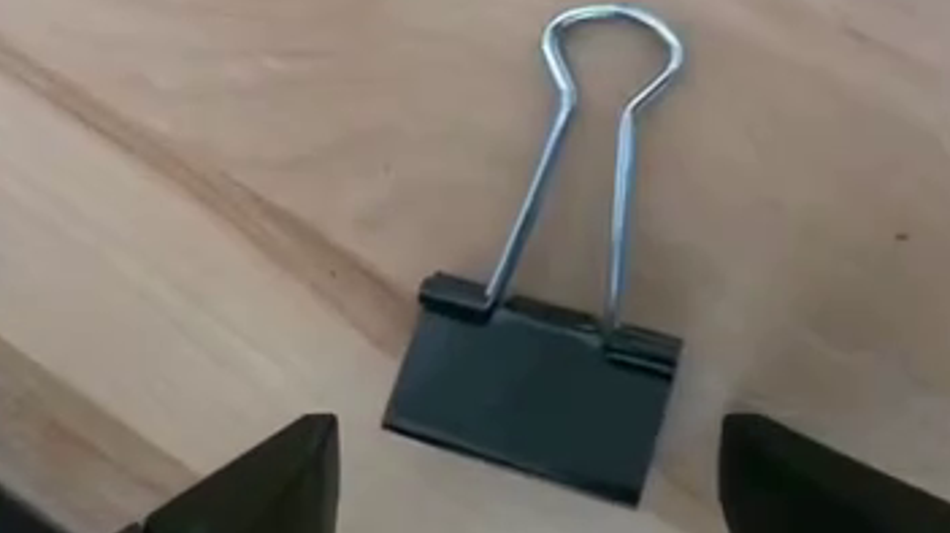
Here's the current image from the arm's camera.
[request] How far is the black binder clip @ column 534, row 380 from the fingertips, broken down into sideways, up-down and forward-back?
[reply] Right 0 millimetres / up 10 millimetres / back 1 millimetre
